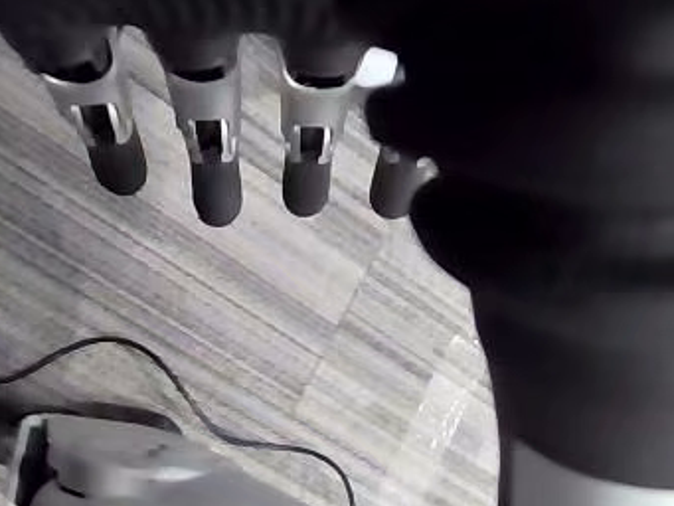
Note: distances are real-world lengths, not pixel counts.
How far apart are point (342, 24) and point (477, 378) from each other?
2.252 feet

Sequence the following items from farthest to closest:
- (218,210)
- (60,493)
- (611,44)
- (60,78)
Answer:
(60,493) → (218,210) → (60,78) → (611,44)

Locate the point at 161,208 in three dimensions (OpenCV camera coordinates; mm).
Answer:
(-174, -43, 579)

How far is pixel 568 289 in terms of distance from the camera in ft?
0.21

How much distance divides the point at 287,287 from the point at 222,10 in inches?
21.74

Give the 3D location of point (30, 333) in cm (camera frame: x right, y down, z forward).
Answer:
(-28.2, 7.4, 52.9)

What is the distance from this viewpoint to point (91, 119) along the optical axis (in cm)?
14.6

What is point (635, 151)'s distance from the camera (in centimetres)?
5.8

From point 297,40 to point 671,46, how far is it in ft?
0.18

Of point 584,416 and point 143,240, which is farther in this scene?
point 143,240

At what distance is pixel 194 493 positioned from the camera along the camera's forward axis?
239mm

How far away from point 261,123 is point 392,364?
0.982 ft

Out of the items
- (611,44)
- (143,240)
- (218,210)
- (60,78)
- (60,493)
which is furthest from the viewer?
(143,240)

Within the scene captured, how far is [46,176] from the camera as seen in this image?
21.16 inches

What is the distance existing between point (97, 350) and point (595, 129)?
563 millimetres

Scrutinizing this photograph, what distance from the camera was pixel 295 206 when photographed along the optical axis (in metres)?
0.21

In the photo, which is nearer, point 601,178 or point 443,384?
point 601,178

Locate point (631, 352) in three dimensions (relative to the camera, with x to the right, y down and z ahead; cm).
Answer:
(3.0, 1.1, 6.5)

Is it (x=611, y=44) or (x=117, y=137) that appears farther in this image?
(x=117, y=137)

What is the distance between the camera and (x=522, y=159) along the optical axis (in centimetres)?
6.4

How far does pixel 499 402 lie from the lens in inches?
3.27

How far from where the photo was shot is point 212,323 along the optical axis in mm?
596

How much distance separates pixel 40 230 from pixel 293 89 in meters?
0.46
